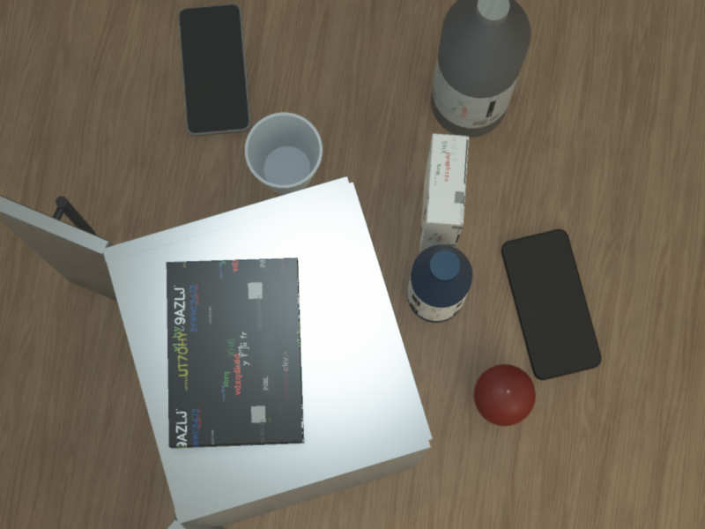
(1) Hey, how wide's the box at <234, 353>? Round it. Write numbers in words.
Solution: eleven centimetres
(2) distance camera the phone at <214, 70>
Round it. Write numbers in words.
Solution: one hundred seventy-one centimetres
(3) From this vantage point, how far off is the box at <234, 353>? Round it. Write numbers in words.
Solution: one hundred twenty-five centimetres
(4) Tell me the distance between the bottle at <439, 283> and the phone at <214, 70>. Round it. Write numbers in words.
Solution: forty centimetres
